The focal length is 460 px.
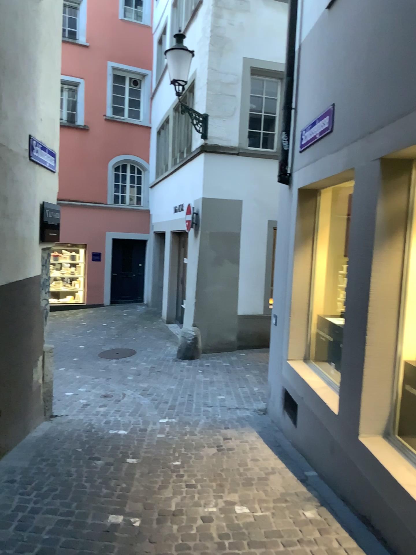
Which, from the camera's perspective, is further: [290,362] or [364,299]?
[290,362]

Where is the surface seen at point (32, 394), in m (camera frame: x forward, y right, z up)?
(4.48, -1.70, -1.20)

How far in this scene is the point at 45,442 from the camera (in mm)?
4109

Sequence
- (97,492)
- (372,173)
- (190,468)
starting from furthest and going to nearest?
(190,468) → (97,492) → (372,173)

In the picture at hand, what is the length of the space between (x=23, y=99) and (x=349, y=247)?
9.36 ft

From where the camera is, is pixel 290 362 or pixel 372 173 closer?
pixel 372 173

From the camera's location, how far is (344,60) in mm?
3328

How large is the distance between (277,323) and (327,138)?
6.50ft

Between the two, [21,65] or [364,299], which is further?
[21,65]

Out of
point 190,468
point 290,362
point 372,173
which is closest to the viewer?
point 372,173

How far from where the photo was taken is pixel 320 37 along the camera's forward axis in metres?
3.91

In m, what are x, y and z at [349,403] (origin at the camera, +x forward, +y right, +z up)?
(2.98, 0.92, -0.85)

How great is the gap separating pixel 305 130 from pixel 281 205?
92 cm

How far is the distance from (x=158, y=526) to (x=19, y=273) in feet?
7.92

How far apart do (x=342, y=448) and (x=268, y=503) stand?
595 mm

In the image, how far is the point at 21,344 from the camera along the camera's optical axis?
13.4ft

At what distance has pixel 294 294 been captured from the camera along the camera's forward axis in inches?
186

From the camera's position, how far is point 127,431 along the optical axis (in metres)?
4.58

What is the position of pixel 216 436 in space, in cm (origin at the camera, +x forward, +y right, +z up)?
(451, 9, -161)

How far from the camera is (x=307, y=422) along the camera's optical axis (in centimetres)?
380

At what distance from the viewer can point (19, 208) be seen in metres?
3.95

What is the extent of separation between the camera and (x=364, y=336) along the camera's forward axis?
2936 mm

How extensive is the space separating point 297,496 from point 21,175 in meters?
3.28
